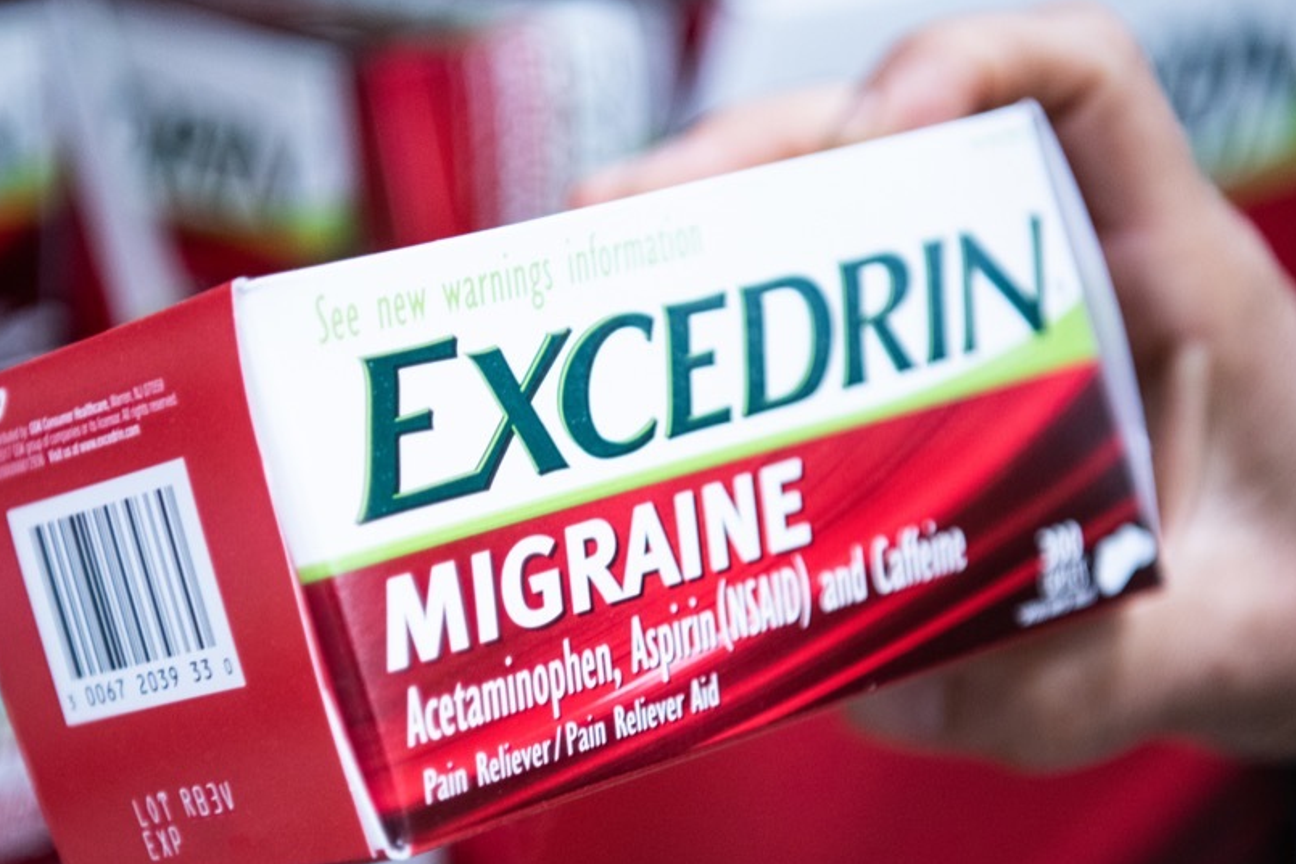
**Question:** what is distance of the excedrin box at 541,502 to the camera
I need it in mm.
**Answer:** 364mm, roughly.

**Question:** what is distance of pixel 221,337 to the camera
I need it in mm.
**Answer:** 350mm, roughly.

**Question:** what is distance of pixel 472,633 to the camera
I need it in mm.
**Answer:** 361mm, roughly.

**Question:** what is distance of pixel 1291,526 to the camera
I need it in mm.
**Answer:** 483mm, roughly.

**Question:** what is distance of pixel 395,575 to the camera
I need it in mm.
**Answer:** 354mm, roughly.

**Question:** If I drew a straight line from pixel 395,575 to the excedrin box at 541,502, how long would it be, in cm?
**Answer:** Roughly 2.2cm in a straight line.

